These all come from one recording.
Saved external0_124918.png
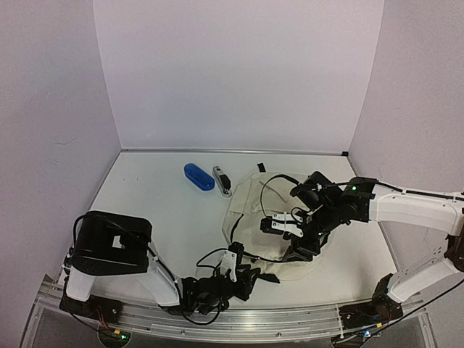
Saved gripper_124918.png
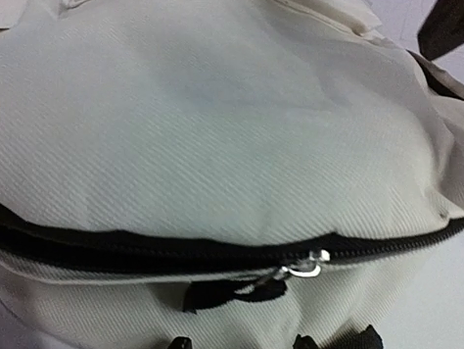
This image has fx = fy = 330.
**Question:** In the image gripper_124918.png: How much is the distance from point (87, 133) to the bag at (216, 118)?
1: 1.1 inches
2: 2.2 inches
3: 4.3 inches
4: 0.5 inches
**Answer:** 1

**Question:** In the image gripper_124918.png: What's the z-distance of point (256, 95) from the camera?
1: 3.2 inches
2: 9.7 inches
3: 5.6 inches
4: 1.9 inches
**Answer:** 1

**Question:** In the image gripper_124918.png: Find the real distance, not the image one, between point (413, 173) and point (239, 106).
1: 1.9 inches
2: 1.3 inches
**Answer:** 1

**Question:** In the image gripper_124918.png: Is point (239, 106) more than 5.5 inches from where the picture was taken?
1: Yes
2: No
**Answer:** 2

